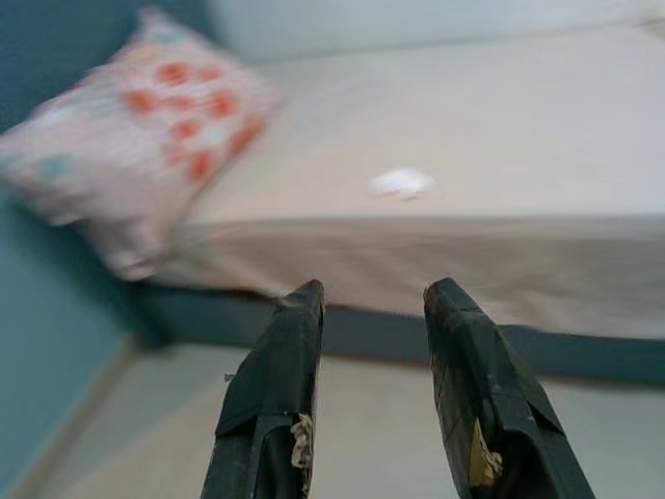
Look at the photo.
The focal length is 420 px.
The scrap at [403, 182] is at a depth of 30.3 in.
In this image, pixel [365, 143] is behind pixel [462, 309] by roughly 31.9 in.
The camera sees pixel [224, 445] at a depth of 2.5 in.
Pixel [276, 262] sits 32.5 in from the camera.
